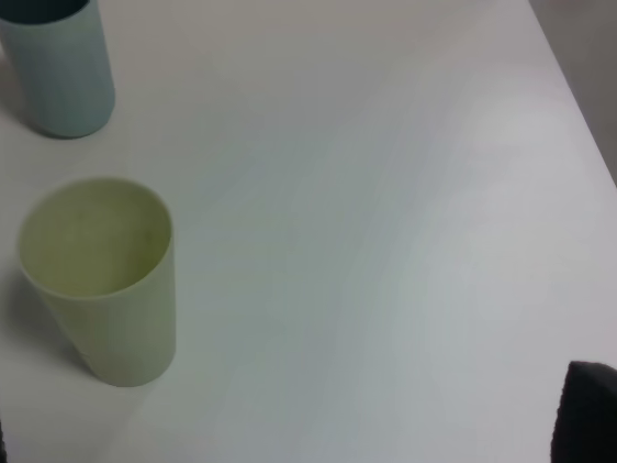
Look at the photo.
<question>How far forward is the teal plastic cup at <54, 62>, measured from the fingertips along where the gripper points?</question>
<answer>367 millimetres</answer>
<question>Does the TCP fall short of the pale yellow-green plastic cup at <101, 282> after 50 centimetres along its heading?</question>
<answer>no</answer>
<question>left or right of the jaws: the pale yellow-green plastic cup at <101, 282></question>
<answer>left</answer>
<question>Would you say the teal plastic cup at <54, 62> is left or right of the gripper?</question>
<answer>left</answer>
